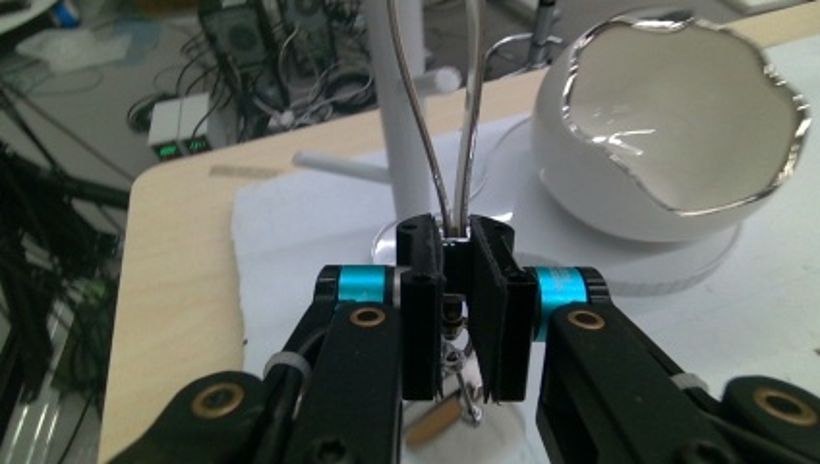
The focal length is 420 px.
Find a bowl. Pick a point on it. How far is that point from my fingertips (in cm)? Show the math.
Where the fingertips would meet: pixel (446, 259), depth: about 11.4 cm
Bowl: pixel (670, 118), depth: about 26.6 cm
Ahead = object depth - fingertip depth = 26.6 - 11.4 = 15.2 cm
Right of the fingertips: about 15.6 cm
Down from the fingertips: about -8.0 cm
Distance = sqrt(ahead^2 + right^2 + down^2) = sqrt(15.2^2 + 15.6^2 + (-8.0)^2) = 23.2 cm
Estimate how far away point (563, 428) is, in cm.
6.8
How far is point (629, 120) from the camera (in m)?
0.274
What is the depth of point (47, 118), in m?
1.730
